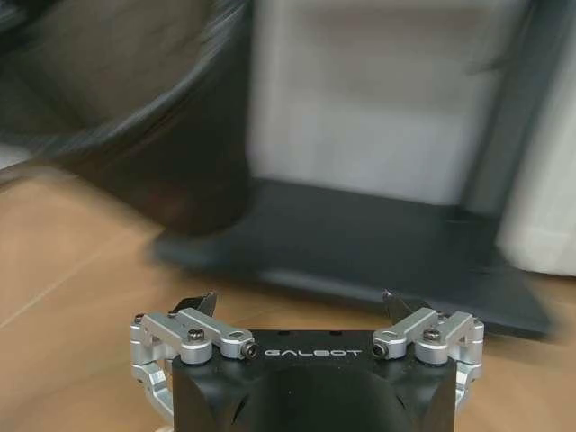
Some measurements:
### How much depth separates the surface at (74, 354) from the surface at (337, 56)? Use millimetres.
250mm

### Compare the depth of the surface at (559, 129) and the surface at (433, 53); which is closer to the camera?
the surface at (559, 129)

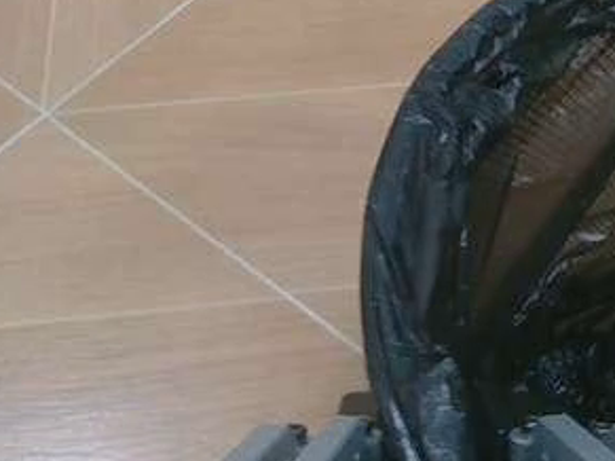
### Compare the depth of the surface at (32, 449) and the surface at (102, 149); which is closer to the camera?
the surface at (32, 449)

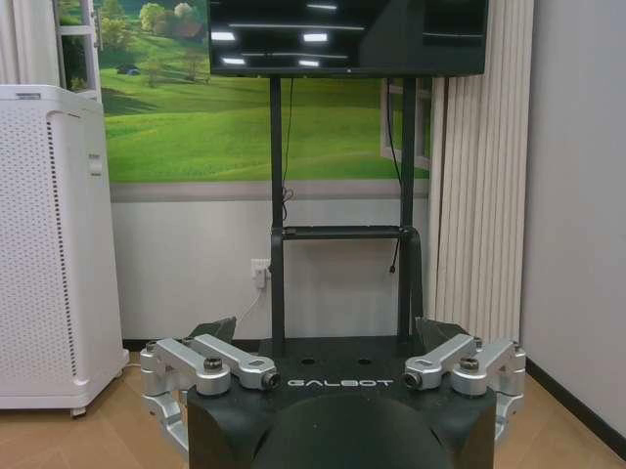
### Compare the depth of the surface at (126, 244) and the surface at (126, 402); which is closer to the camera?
the surface at (126, 402)

